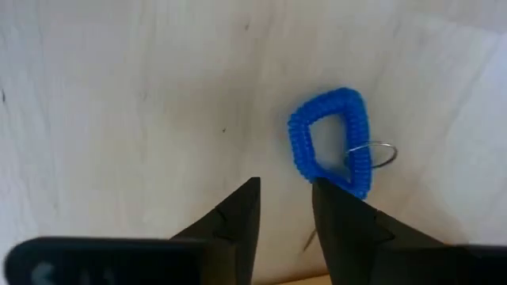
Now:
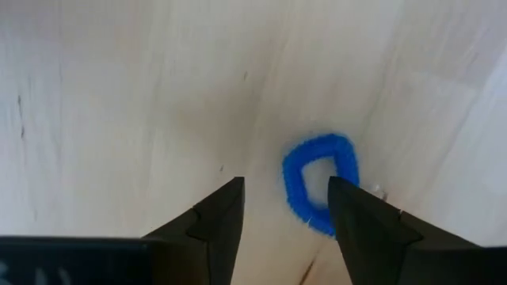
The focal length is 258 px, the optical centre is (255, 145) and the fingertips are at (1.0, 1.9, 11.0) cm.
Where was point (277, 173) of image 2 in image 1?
[283, 131]
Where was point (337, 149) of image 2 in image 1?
[346, 105]
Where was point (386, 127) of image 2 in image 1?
[398, 81]
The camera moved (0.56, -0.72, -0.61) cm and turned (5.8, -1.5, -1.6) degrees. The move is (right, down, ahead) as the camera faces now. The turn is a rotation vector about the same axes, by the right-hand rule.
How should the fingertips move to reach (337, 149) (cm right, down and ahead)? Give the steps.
In image 1: (346, 105)
Lens distortion: small
Corrected for the turn = (346, 105) rotated by (-5.8, 1.5, 1.6) degrees = (353, 134)
Parallax in x = 353 - 337 = 16 px
Pixels from centre = 353 - 255 = 98 px
Depth = (focal length · move right - pixels from centre · move ahead) / parallax = (258 · 0.56 - 98 · (-0.61)) / 16 = (144.48 - (-59.78)) / 16 = 204.26 / 16 = 12.8 cm
Right of the camera = (x - centre x) · depth / focal length = (337 - 255) · 12.8 / 258 = 4.1 cm
Down from the camera = (y - centre y) · depth / focal length = (149 - 145) · 12.8 / 258 = 0.2 cm
From the fingertips = (right, down, depth) - fingertips = (4.1, 0.2, 12.8) - (1.0, 1.9, 11.0) = (3.1, -1.7, 1.8) cm
If I closed now, would that point be between the fingertips? no
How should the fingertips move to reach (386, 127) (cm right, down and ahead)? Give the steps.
In image 1: (398, 81)
Lens distortion: small
Corrected for the turn = (398, 81) rotated by (-5.8, 1.5, 1.6) degrees = (406, 111)
Parallax in x = 406 - 386 = 20 px
Pixels from centre = 406 - 255 = 151 px
Depth = (focal length · move right - pixels from centre · move ahead) / parallax = (258 · 0.56 - 151 · (-0.61)) / 20 = (144.48 - (-92.11)) / 20 = 236.59 / 20 = 11.8 cm
Right of the camera = (x - centre x) · depth / focal length = (386 - 255) · 11.8 / 258 = 6.0 cm
Down from the camera = (y - centre y) · depth / focal length = (127 - 145) · 11.8 / 258 = -0.8 cm
From the fingertips = (right, down, depth) - fingertips = (6.0, -0.8, 11.8) - (1.0, 1.9, 11.0) = (5.0, -2.7, 0.8) cm
If I closed now, would that point be between the fingertips? no
